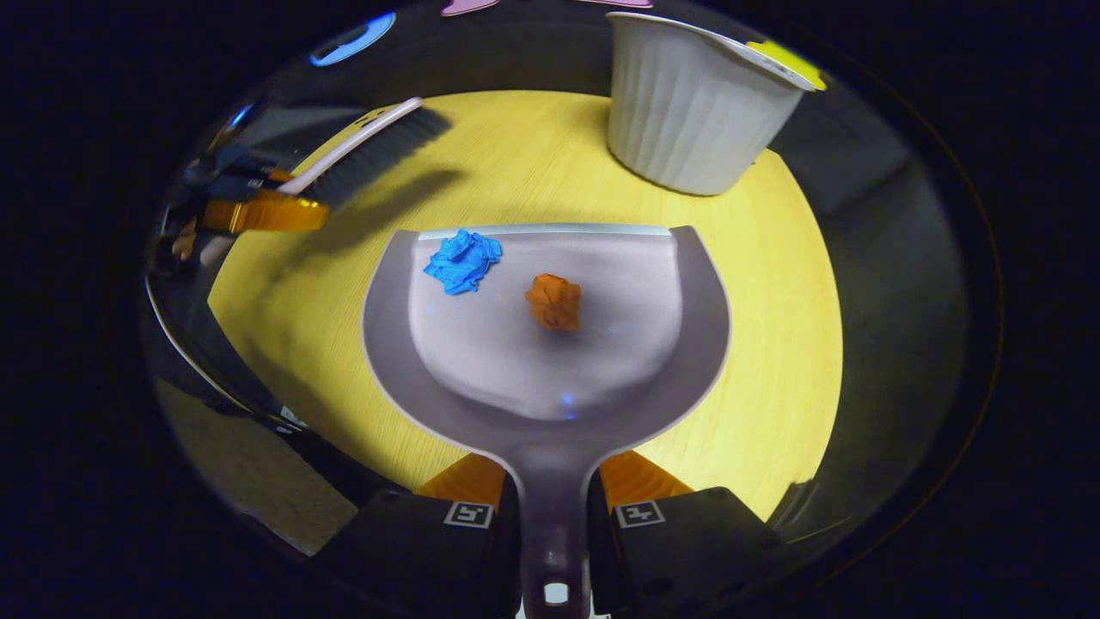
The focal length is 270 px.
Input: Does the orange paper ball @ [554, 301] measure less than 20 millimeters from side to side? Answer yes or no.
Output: no
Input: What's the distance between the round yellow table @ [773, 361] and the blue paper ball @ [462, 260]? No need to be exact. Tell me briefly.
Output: Close to 288 millimeters.
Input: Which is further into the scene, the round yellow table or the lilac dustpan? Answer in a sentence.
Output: The round yellow table is the more distant one.
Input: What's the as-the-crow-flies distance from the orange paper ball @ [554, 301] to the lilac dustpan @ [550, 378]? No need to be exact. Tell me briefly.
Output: Straight line: 54 millimeters.
